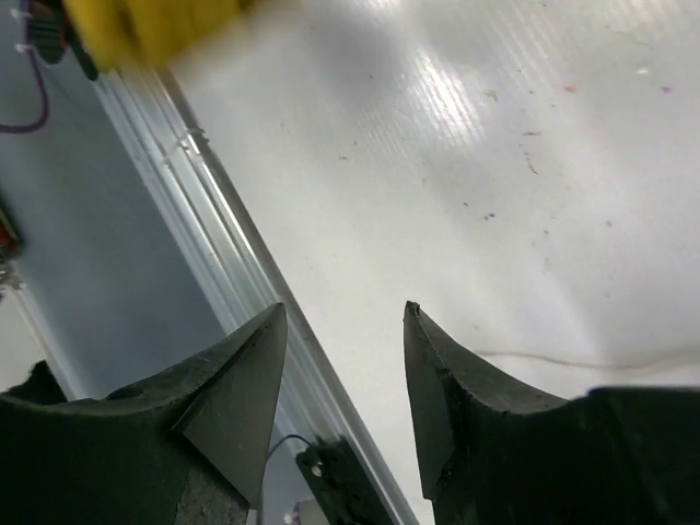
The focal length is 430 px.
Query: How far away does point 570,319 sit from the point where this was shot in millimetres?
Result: 250 millimeters from the camera.
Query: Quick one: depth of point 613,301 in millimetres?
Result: Estimated at 236 millimeters.
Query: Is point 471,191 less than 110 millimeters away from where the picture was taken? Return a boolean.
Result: false
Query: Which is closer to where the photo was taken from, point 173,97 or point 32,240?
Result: The closer one is point 173,97.
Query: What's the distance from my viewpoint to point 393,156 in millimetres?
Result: Estimated at 281 millimeters.
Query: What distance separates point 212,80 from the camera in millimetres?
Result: Approximately 344 millimeters.
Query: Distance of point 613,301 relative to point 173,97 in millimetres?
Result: approx 370 millimeters
